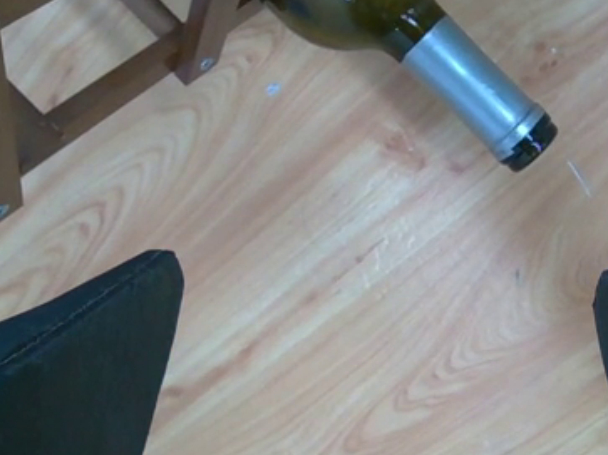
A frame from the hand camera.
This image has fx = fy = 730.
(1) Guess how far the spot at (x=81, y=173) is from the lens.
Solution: 0.450 metres.
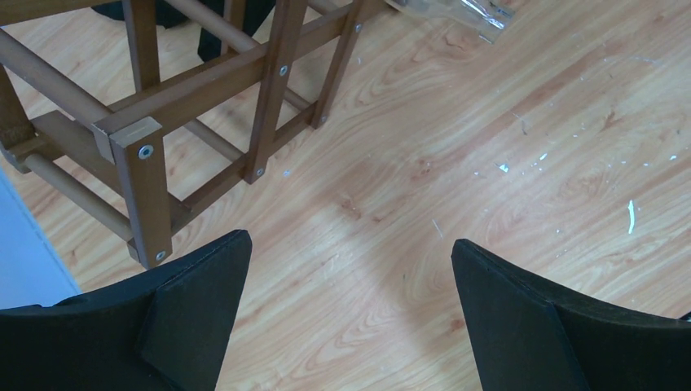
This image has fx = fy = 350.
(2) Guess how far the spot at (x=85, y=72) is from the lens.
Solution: 0.411 metres.
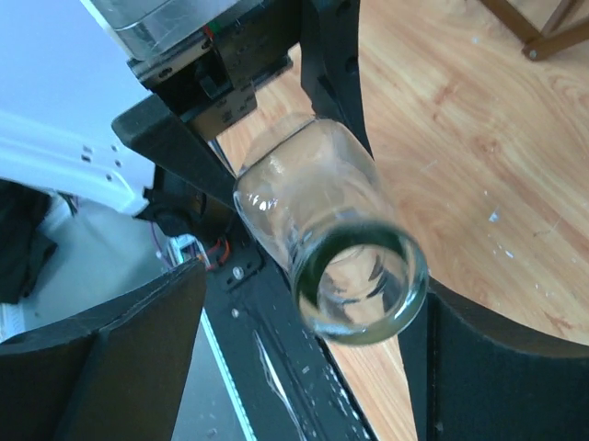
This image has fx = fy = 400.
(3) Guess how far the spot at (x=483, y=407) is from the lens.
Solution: 0.068 metres.
